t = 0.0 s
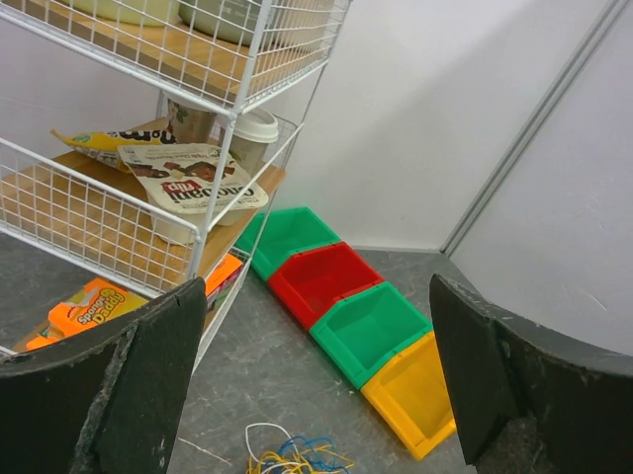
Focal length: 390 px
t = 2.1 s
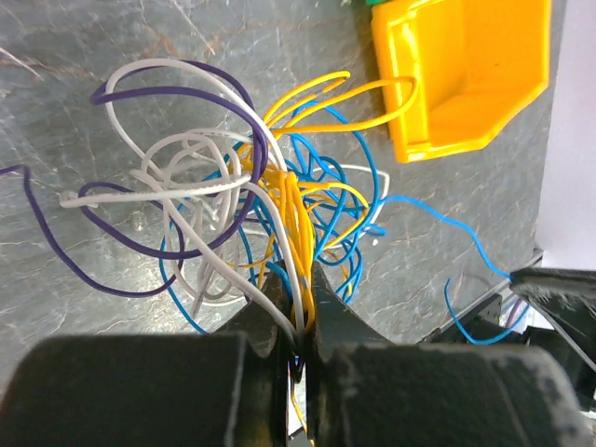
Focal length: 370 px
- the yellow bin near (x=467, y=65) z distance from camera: 38.3 centimeters.
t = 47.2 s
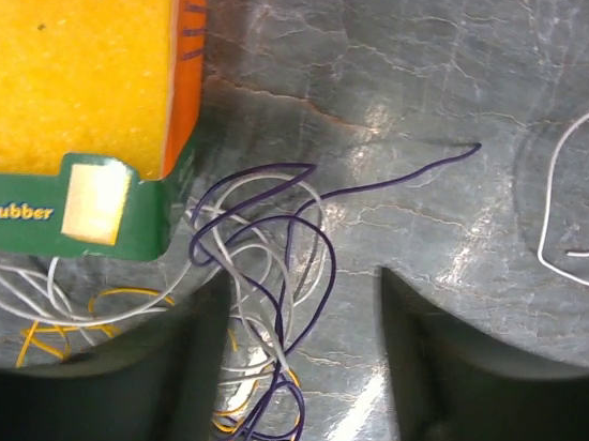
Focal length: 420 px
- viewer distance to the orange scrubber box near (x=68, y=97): 9.5 centimeters.
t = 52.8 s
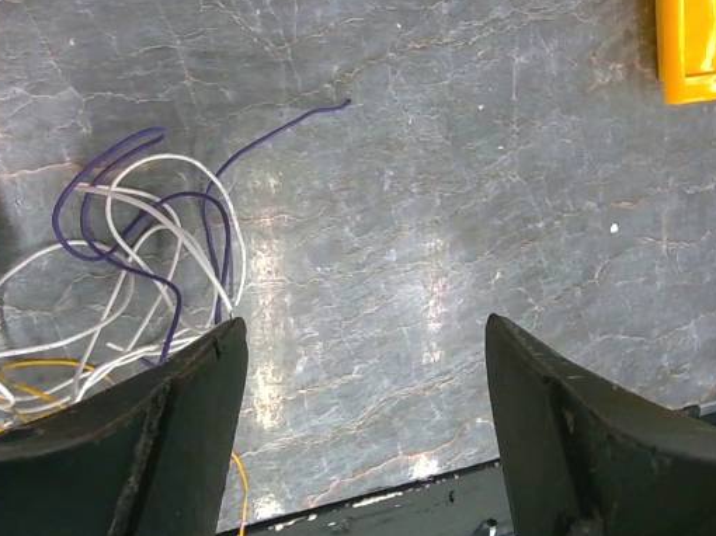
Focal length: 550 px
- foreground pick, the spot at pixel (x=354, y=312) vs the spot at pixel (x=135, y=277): The spot at pixel (x=135, y=277).
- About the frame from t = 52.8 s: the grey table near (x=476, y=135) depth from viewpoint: 29.4 centimeters.
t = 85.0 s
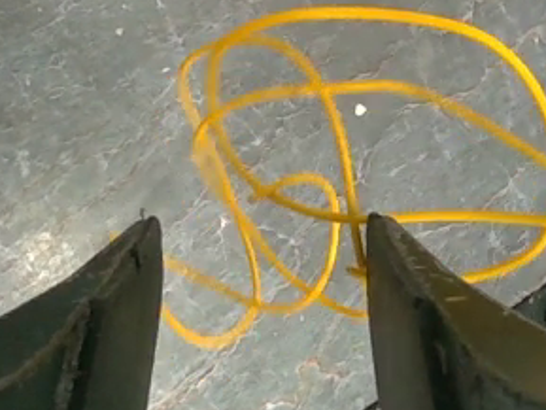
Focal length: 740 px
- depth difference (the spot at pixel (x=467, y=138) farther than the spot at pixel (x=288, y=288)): 6.8 centimeters.
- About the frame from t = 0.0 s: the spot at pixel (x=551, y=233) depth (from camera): 88.1 centimeters.
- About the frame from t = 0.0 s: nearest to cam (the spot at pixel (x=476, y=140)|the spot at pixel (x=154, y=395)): The spot at pixel (x=154, y=395).
